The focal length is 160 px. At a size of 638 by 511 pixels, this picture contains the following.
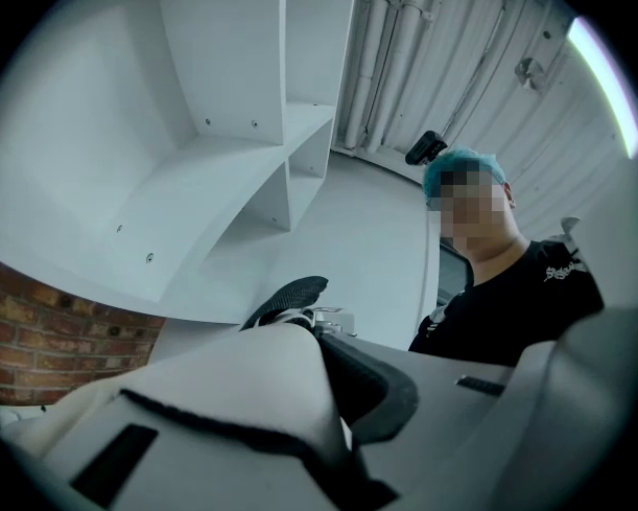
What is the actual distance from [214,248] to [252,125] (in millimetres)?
378

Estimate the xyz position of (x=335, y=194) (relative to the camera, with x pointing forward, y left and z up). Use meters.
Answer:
(1.086, -0.120, 0.434)

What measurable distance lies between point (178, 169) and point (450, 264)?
83.96 inches

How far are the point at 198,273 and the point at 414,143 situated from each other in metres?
1.797

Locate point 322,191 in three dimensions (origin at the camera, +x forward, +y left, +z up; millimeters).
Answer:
(1087, -24, 458)

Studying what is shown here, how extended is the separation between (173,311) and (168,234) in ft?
0.331

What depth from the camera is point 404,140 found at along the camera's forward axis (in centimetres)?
116.2

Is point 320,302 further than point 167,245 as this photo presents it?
Yes

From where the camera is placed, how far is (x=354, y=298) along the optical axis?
0.782m

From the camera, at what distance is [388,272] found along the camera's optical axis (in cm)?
87.0

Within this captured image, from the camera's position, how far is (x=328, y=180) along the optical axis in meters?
1.150

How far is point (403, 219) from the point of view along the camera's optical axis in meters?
1.063

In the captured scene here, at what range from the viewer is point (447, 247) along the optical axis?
1525 mm

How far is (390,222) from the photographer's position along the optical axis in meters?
1.035

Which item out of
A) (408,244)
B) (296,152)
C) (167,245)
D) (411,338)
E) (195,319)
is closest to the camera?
(167,245)

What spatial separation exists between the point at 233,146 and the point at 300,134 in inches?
5.54

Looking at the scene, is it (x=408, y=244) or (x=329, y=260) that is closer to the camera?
(x=329, y=260)

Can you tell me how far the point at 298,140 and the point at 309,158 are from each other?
1.065 ft

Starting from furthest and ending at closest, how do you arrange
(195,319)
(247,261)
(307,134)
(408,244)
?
(408,244) → (247,261) → (307,134) → (195,319)

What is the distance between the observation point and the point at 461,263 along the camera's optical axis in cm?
149.1

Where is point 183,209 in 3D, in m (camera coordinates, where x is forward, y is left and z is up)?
(0.176, 0.191, 0.066)

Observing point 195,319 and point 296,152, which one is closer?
point 195,319

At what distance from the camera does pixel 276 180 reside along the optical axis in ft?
1.088
